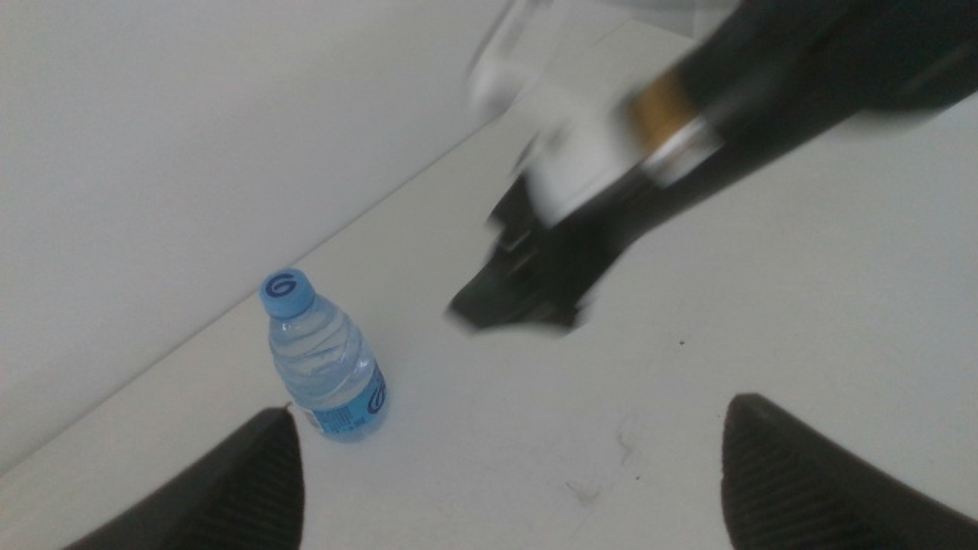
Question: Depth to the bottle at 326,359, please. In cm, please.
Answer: The camera is 47.1 cm from the bottle at 326,359.

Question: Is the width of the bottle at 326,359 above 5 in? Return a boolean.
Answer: False

